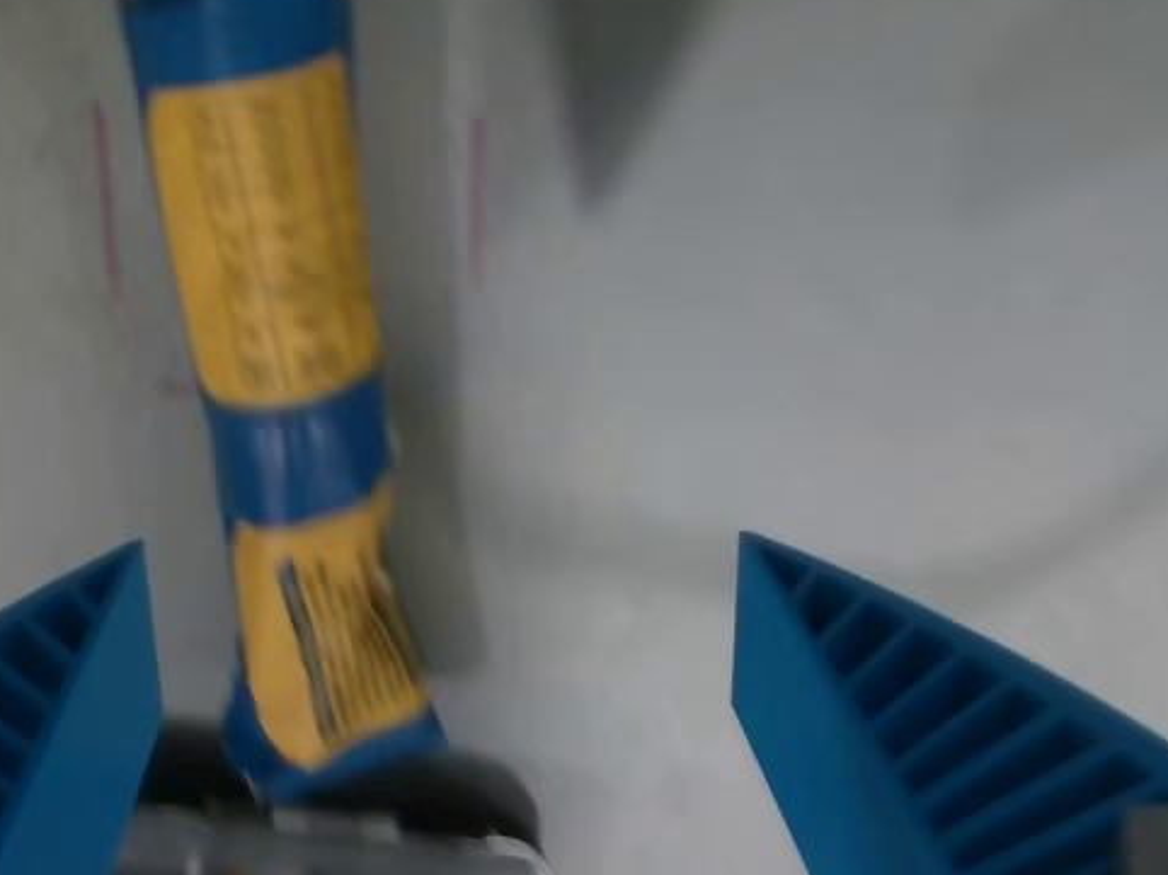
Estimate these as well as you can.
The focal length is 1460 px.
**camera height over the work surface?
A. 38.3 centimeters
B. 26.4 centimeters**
B

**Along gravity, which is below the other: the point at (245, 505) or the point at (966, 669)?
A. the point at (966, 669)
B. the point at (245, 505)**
B

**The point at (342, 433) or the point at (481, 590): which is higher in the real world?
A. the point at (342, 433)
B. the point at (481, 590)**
A

